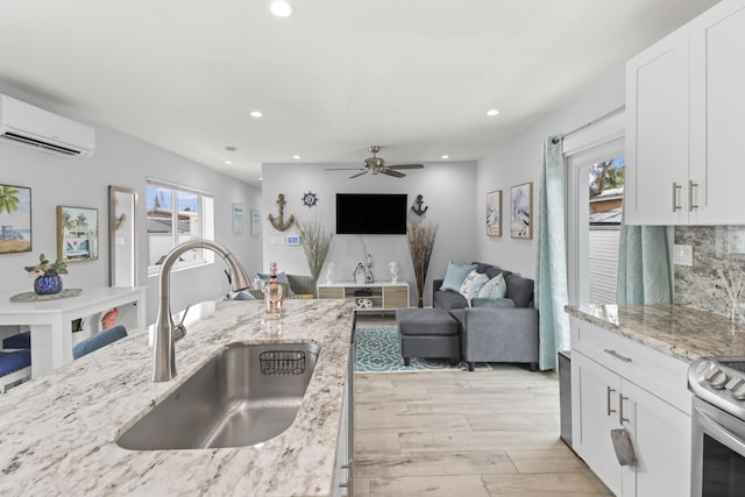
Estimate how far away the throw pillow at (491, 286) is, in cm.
401.6
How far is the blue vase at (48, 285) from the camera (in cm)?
280.9
